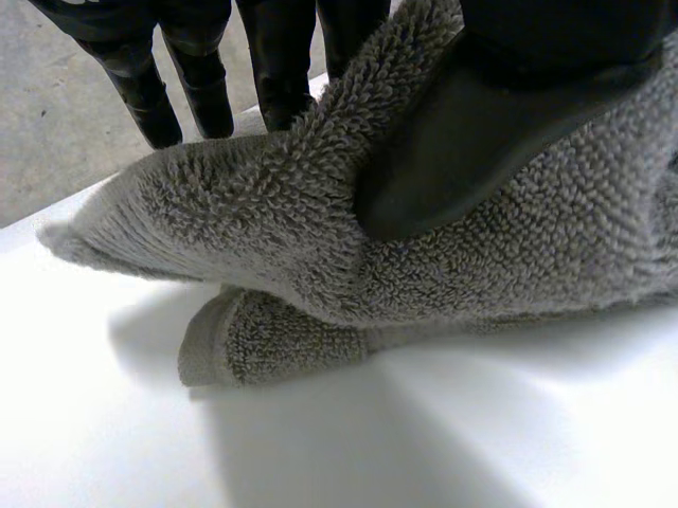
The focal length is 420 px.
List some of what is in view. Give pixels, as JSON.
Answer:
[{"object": "towel", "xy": [265, 233]}]

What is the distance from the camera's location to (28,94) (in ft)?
1.62

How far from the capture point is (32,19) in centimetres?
47.3

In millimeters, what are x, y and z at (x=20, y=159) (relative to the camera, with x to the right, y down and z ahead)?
(-396, -122, 511)

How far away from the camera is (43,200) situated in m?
0.54

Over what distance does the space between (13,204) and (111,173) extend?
121 mm

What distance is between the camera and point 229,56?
0.59 meters

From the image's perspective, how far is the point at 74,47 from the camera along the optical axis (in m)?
0.50

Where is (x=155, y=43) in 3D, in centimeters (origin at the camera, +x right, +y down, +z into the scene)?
(-24.2, -28.1, 54.0)

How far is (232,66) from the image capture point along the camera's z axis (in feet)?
1.96

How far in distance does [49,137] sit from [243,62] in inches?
10.81

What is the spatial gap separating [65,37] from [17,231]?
0.24 meters

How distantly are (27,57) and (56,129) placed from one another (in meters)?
0.08

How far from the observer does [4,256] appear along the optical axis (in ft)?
1.41

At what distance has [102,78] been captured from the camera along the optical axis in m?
0.53
